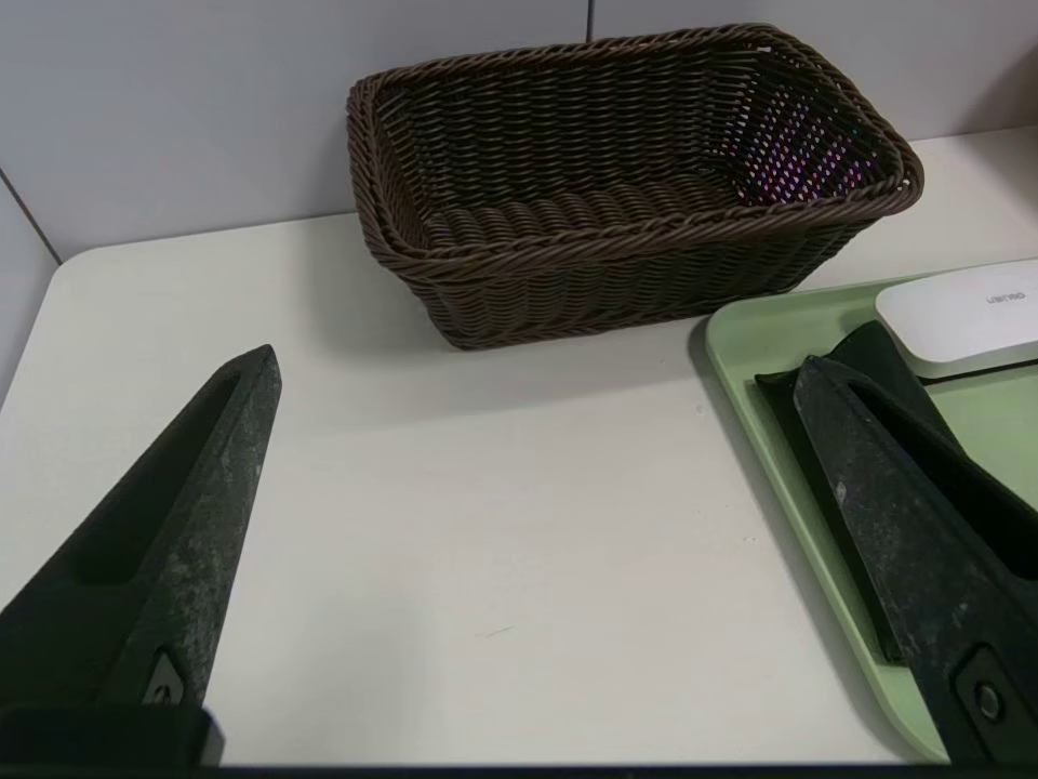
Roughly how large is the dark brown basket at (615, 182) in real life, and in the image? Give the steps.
Actual size: about 29.6 cm
Edge pixels: (360, 217), (905, 142)
Size in pixels = sqrt((905 - 360)^2 + (217 - 142)^2) = 550 px
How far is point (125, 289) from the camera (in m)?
0.488
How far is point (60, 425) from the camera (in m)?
0.411
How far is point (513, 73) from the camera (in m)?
0.453
